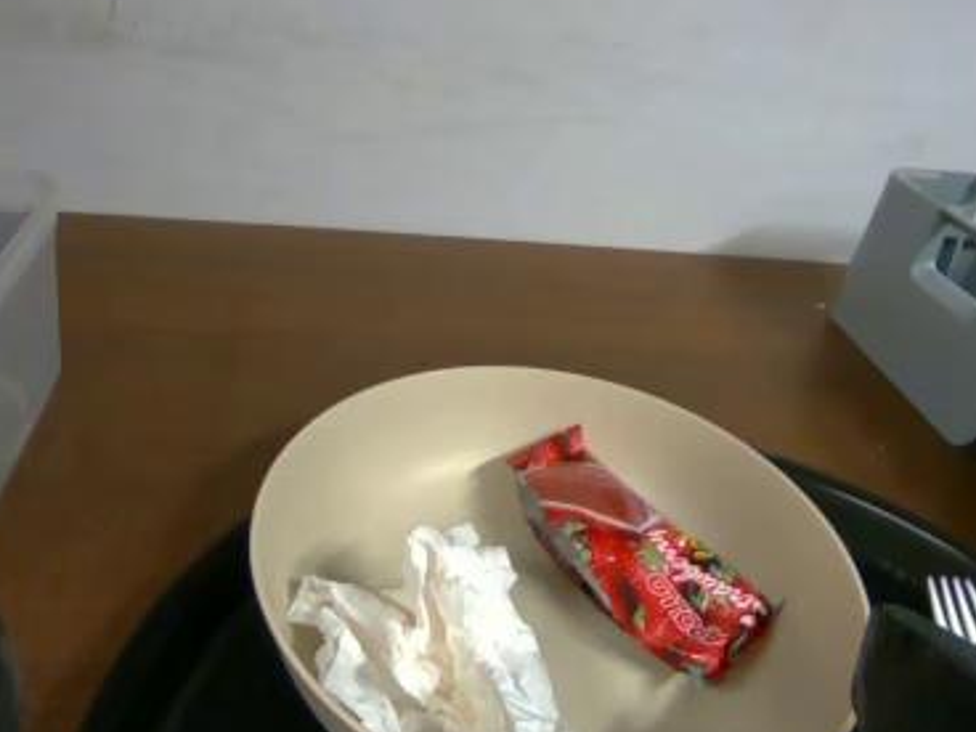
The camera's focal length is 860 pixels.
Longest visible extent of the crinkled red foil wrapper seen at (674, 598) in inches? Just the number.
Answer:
4.5
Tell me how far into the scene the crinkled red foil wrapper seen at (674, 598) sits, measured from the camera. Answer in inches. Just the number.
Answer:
11.7
